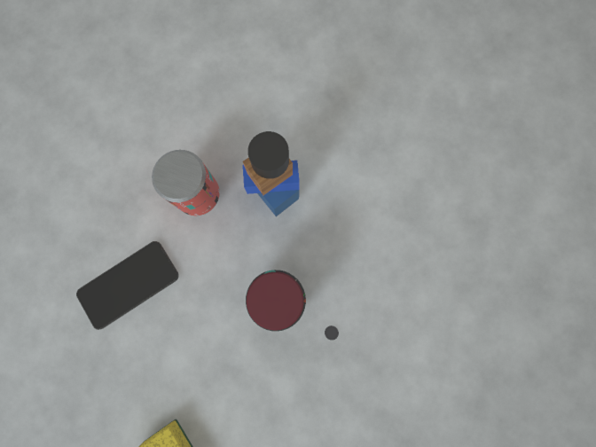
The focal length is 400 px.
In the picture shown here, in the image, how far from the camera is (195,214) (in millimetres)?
616

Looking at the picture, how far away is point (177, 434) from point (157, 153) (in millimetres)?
428

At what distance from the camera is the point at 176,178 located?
531mm

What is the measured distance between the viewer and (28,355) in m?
0.598

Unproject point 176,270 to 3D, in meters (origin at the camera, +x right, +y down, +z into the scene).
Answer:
(-0.191, 0.072, 0.615)

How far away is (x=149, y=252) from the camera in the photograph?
0.616m

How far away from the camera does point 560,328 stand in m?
0.614

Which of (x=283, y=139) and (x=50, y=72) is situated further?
(x=50, y=72)

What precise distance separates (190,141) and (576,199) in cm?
61.9

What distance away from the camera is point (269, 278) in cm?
49.5

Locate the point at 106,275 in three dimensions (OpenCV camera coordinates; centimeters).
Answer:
(-29.8, 8.1, 61.0)

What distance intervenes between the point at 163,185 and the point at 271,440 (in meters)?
0.397

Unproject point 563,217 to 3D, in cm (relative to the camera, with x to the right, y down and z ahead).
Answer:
(41.0, -0.9, 64.0)

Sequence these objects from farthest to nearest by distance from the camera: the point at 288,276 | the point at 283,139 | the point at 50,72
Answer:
the point at 50,72, the point at 288,276, the point at 283,139

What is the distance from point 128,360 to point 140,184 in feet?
0.903

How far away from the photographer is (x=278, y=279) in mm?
495

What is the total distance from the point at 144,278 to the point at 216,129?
268 millimetres

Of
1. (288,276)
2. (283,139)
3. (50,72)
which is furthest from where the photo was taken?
(50,72)

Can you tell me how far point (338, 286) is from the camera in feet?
2.033

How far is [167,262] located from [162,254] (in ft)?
0.044

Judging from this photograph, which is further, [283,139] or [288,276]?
[288,276]

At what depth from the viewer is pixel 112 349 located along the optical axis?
0.600 metres
